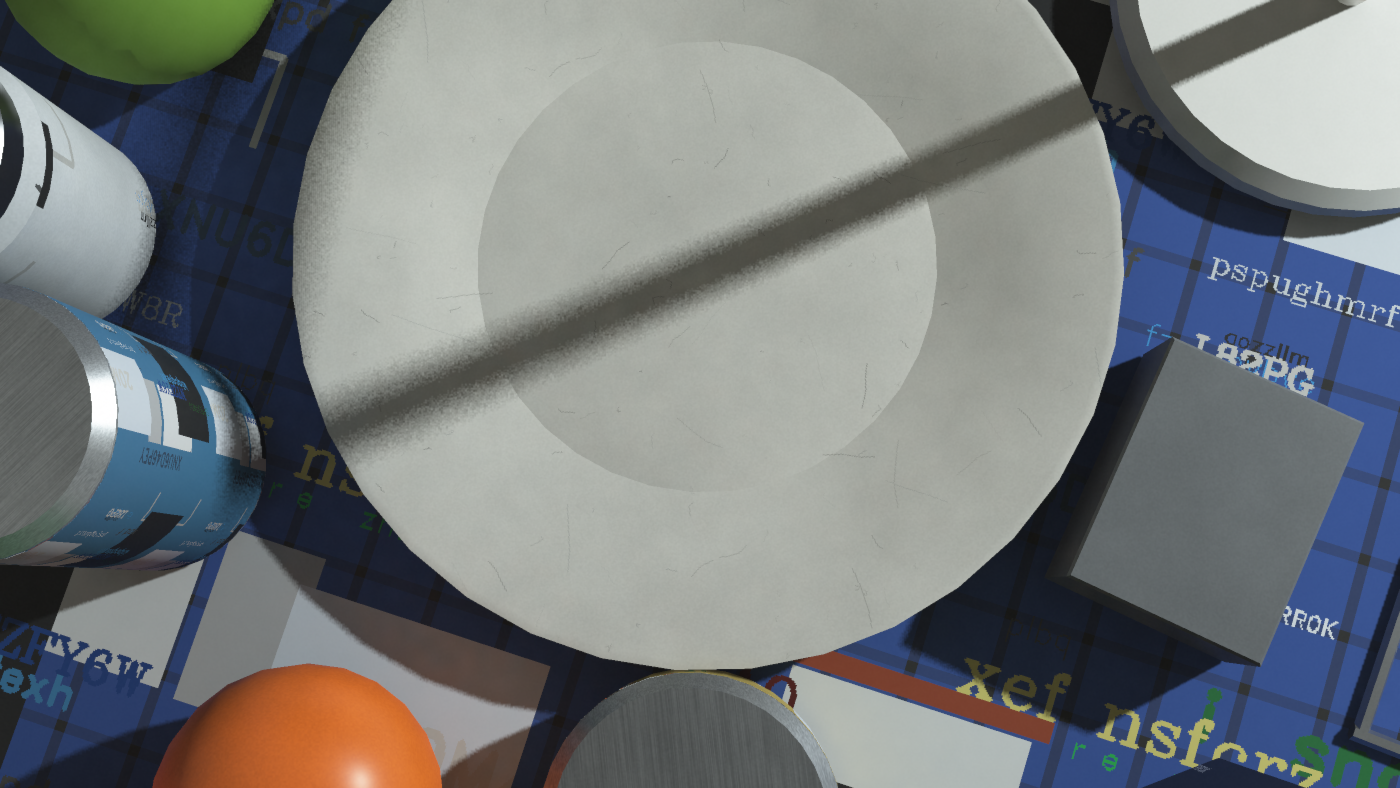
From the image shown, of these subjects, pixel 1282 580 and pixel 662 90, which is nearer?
pixel 1282 580

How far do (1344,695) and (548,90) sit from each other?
0.994 ft

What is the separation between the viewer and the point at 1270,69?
1.524ft

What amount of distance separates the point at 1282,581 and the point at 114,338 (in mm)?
317

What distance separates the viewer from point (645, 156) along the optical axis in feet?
1.58

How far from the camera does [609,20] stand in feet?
1.59

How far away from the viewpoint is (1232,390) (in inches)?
17.18

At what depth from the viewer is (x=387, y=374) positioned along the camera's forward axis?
0.46m

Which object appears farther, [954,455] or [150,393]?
[954,455]

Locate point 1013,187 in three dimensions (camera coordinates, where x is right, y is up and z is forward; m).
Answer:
(0.095, 0.063, 0.468)

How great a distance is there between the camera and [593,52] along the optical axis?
48.4cm

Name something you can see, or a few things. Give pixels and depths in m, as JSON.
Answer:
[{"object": "box", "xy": [1205, 502], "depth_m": 0.433}, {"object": "plate", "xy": [707, 306], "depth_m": 0.474}]

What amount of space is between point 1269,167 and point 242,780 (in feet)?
1.11

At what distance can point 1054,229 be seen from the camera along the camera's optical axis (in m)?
0.46

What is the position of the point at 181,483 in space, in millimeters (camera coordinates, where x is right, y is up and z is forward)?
(-136, -24, 406)

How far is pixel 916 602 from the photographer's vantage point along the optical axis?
442 mm

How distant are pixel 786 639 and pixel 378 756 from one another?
11.8cm

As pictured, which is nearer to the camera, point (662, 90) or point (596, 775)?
point (596, 775)
